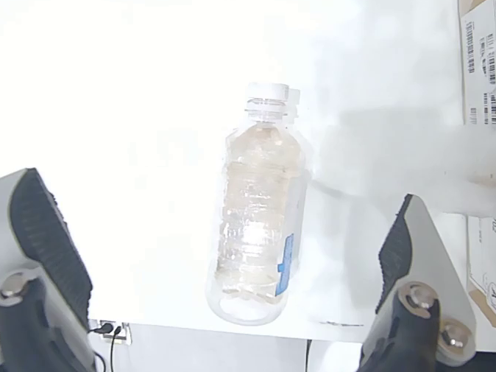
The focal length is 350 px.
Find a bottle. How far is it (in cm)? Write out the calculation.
Pixel: (263, 194)
Endpoints: (245, 324), (276, 84)
Apparent span = sqrt((276 - 245)**2 + (324 - 84)**2) = 242 px
Actual span ~ 18.3 cm
Distance from the camera = focal length * actual span / apparent span = 350 * 18.3 / 242 = 26.5 cm
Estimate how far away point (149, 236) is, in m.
0.343
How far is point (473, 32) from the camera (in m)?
0.218
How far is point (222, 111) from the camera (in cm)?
30.1
